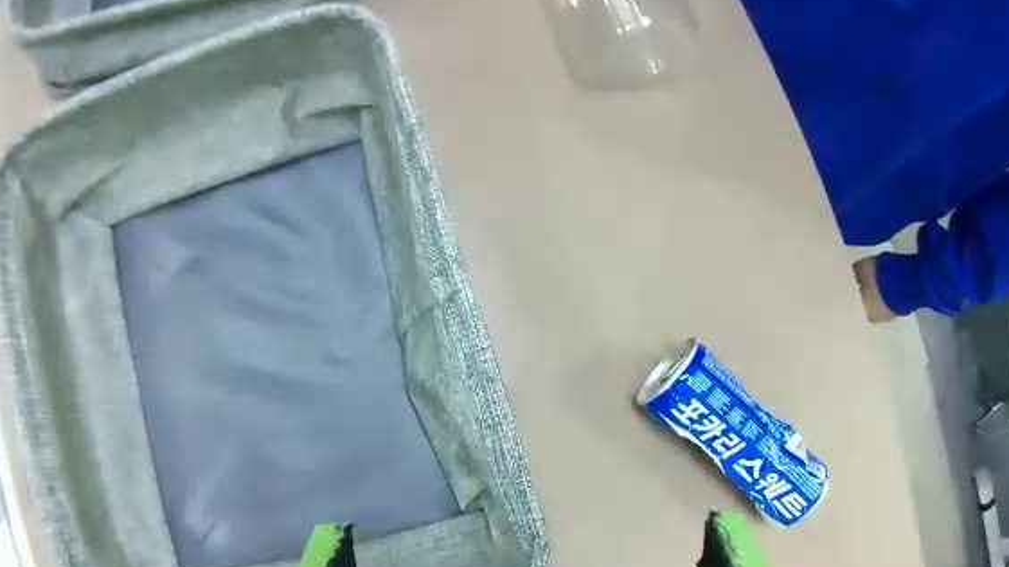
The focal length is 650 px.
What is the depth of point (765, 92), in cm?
46.4
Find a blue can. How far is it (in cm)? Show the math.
Position in the image: (734, 434)
Edges: (713, 461), (764, 407)
Size in pixels = √((764 - 713)² + (461 - 407)²) = 74 px
True size ≈ 4.3 cm
Depth = focal length × true size / size in pixels = 650 × 4.3 / 74 = 37.8 cm
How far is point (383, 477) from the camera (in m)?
0.348
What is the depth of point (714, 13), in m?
0.469
